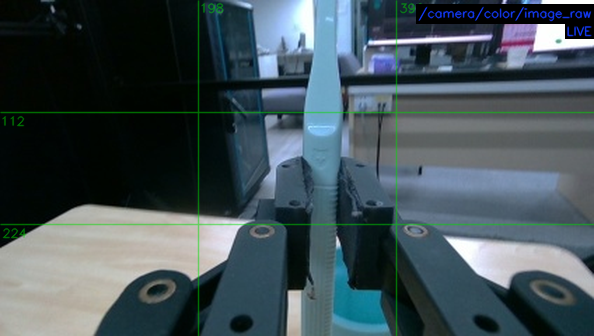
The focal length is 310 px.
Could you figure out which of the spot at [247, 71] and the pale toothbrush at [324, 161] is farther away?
The spot at [247, 71]
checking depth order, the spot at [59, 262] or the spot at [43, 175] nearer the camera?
The spot at [59, 262]
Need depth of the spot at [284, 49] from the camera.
~4.03 m
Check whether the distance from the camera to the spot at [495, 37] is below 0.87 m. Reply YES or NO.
NO
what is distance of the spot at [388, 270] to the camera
~0.08 m
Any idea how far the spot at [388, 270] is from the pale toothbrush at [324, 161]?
~0.04 m
